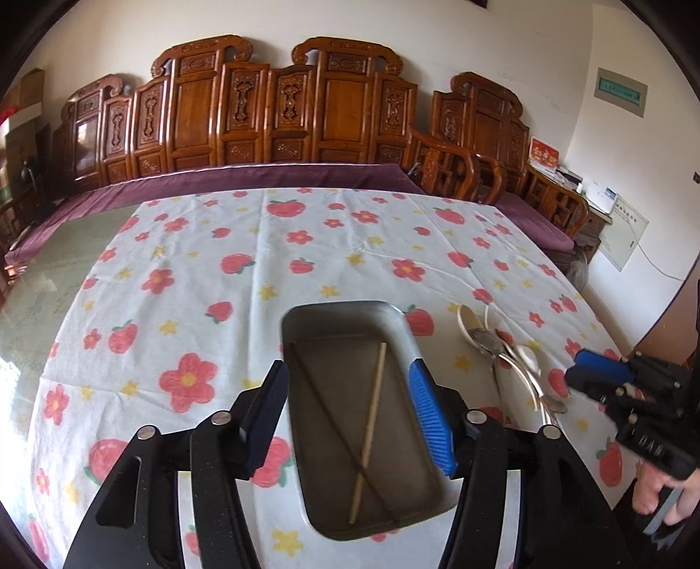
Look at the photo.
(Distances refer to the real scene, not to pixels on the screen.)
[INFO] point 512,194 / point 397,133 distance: 77 cm
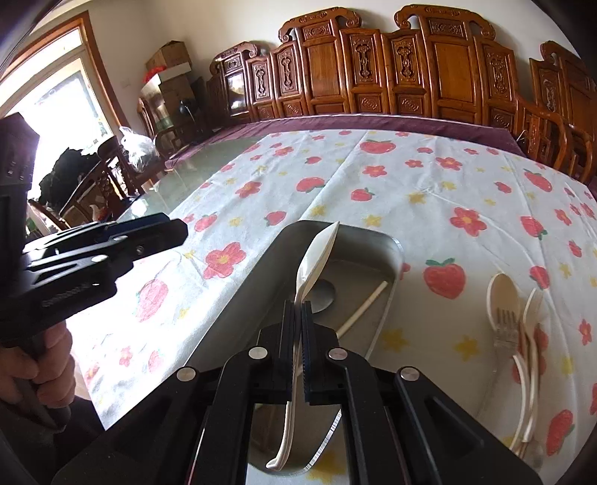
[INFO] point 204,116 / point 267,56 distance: 76 cm
